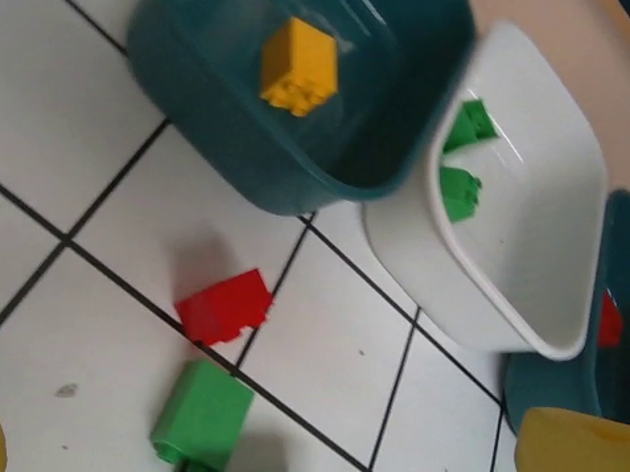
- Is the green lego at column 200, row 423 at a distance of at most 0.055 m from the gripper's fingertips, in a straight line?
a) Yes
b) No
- b
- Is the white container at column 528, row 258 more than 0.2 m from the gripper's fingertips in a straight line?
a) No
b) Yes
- b
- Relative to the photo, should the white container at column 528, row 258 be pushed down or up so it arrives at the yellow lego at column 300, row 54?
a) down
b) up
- b
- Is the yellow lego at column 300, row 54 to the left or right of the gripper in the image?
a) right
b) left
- a
